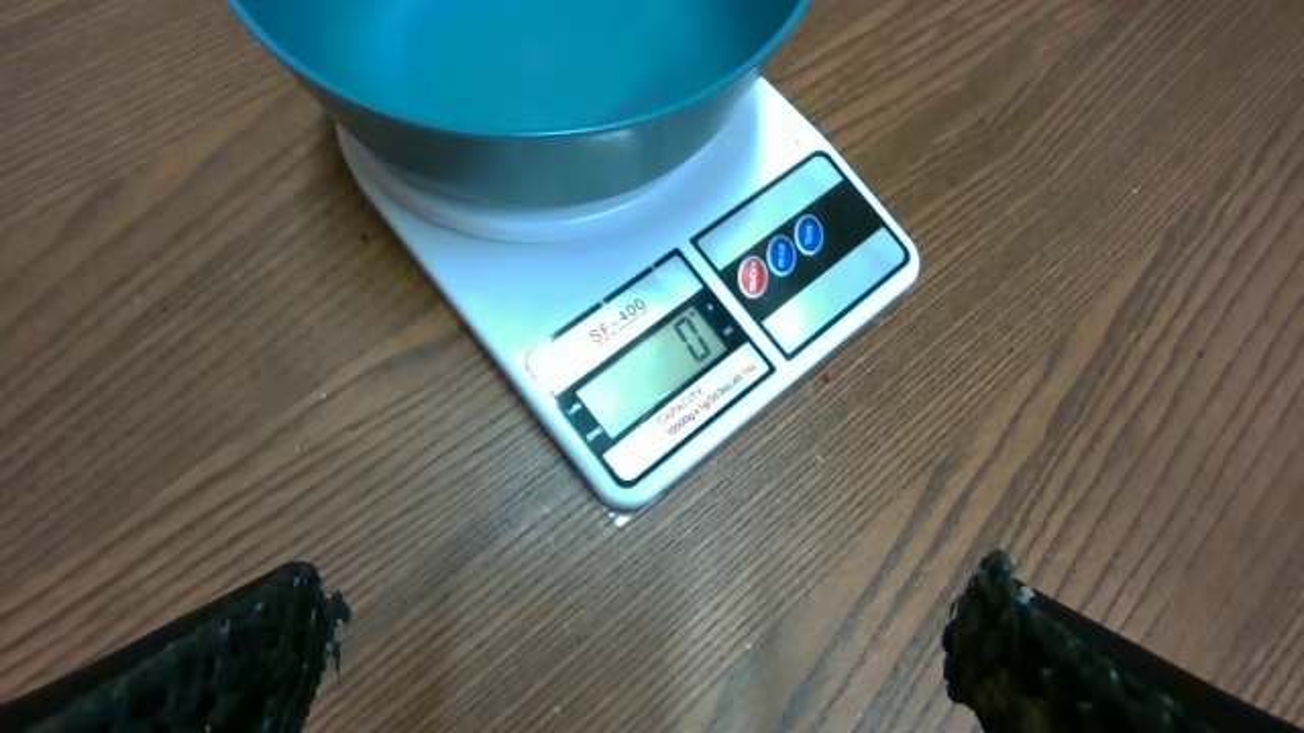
Measure longest side of the display located at x=681, y=347. Measure in inches. No need to be exact. Just the number.
2
Let me check the distance from the round blue MODE button located at x=781, y=253 to the scale located at x=659, y=302. Measure in inches. No need to be exact. Just the number.
2
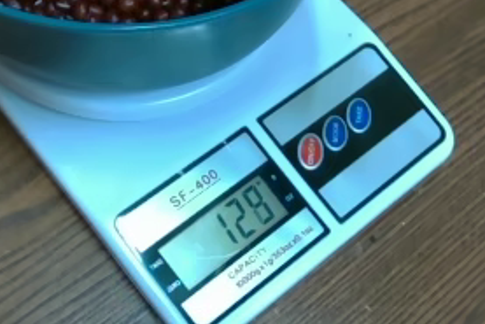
Let me check the distance from the scale located at x=226, y=174 to the bowl located at x=93, y=56. Measure in inches. No need to be exact. Just the number.
3
